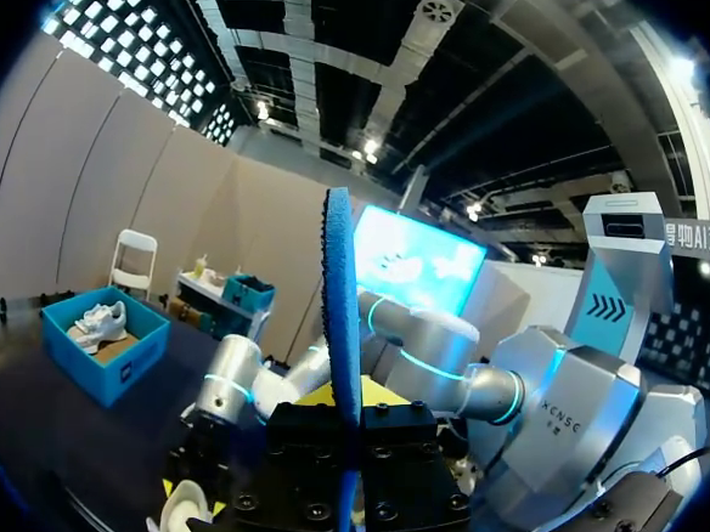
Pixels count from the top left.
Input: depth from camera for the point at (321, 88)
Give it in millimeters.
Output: approximately 4639 millimeters
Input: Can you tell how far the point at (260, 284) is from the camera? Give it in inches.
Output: approximately 75.1 inches
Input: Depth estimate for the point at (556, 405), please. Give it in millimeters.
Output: approximately 269 millimeters
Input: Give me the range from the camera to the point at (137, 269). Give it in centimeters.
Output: approximately 186.4 centimeters
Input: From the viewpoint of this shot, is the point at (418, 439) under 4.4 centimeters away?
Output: no
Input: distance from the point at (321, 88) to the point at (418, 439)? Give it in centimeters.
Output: approximately 611.0 centimeters
